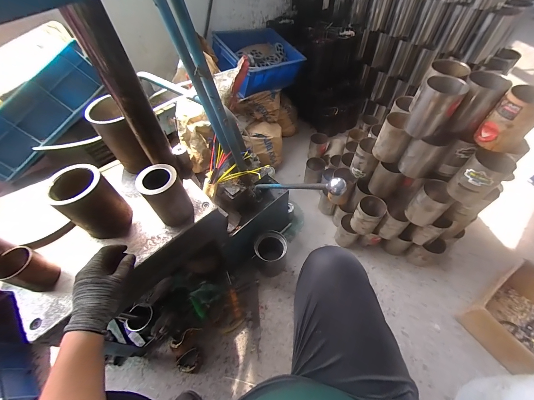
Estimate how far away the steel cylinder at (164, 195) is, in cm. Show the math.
Endpoints: (149, 166), (180, 226)
Real span ≈ 16.5 cm
Span in the image = √((180 − 149)² + (226 − 166)²) = 68 px
Focal length ≈ 240 px
Depth = focal length × real span / span in the image = 240 × 16.5 / 68 = 58.2 cm
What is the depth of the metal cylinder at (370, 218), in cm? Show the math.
Endpoints: (379, 197), (355, 232)
Real span ≈ 15.5 cm
Span in the image = √((379 − 355)² + (232 − 197)²) = 42 px
Depth = focal length × real span / span in the image = 240 × 15.5 / 42 = 88.6 cm
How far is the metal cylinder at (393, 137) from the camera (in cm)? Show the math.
Endpoints: (405, 112), (383, 162)
Real span ≈ 17.4 cm
Span in the image = √((405 − 383)² + (162 − 112)²) = 55 px
Depth = focal length × real span / span in the image = 240 × 17.4 / 55 = 75.9 cm
